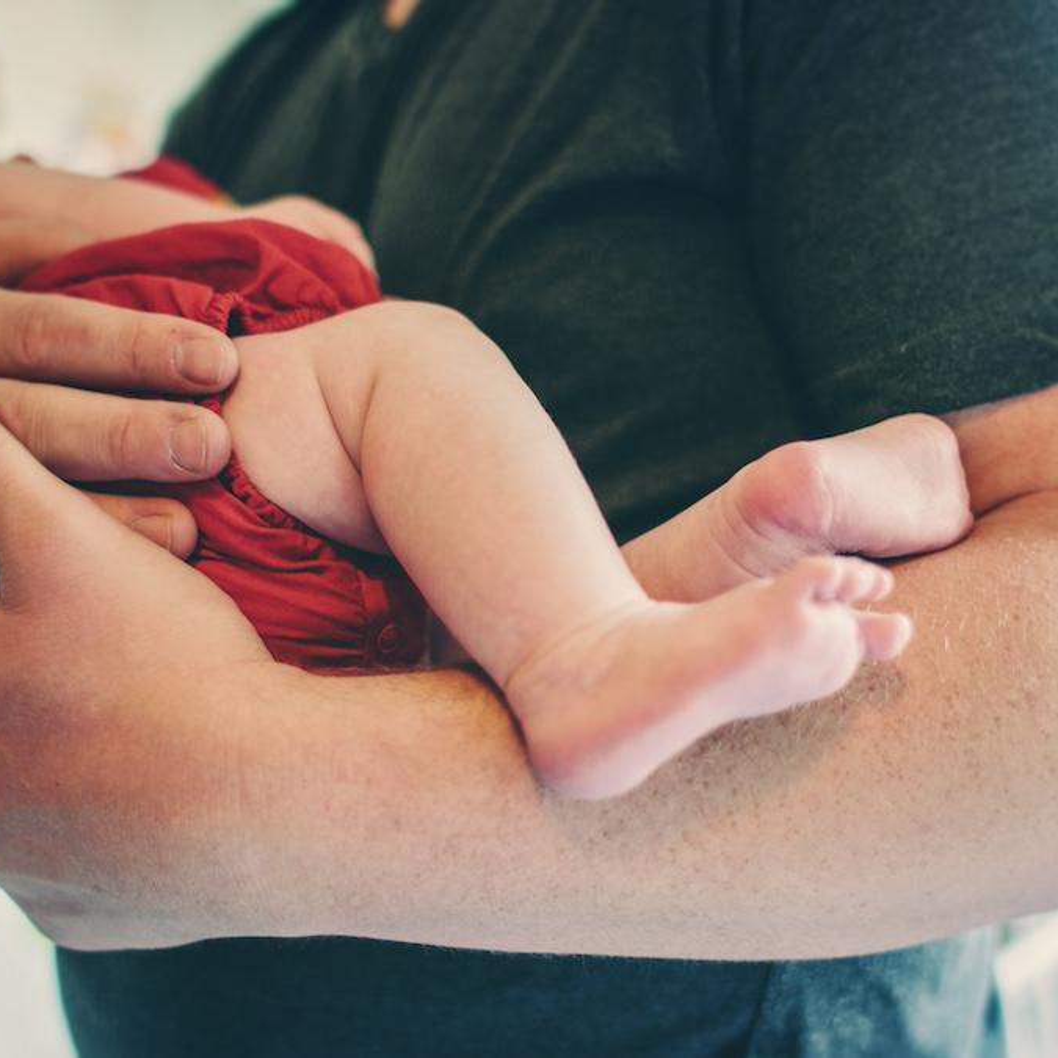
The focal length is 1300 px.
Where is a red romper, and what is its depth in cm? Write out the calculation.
Position in the image: (229, 508)
Edges: (159, 166), (350, 666)
Apparent size = √((350 − 159)² + (666 − 166)²) = 535 px
Physical size ≈ 13.0 cm
Depth = focal length × physical size / apparent size = 1300 × 13.0 / 535 = 31.6 cm
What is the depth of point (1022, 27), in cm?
27.5
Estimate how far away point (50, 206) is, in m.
0.384
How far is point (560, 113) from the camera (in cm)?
34.2
